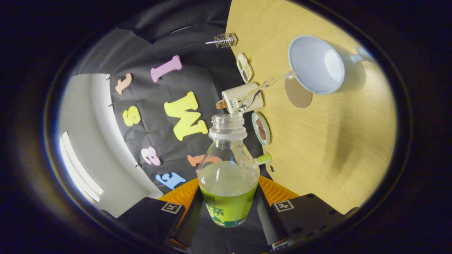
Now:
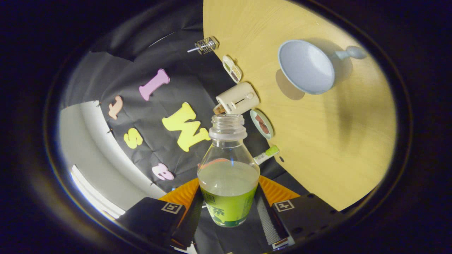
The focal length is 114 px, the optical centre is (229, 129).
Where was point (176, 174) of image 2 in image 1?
[163, 160]
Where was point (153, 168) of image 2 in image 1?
[142, 150]
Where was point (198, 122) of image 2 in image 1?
[198, 114]
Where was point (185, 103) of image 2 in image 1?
[190, 93]
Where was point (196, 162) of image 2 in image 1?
[187, 153]
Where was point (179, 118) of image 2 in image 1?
[181, 106]
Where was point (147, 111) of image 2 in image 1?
[152, 93]
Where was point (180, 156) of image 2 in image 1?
[172, 143]
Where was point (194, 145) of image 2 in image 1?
[189, 136]
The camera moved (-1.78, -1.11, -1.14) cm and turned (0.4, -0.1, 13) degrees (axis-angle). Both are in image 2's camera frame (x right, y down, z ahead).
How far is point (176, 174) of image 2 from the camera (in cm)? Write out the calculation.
Same point in image 1: (163, 160)
Lens distortion: too large to triangulate
Depth: about 89.8 cm
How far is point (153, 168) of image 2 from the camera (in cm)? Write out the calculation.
Same point in image 1: (142, 150)
Lens distortion: too large to triangulate
Depth: about 86.7 cm
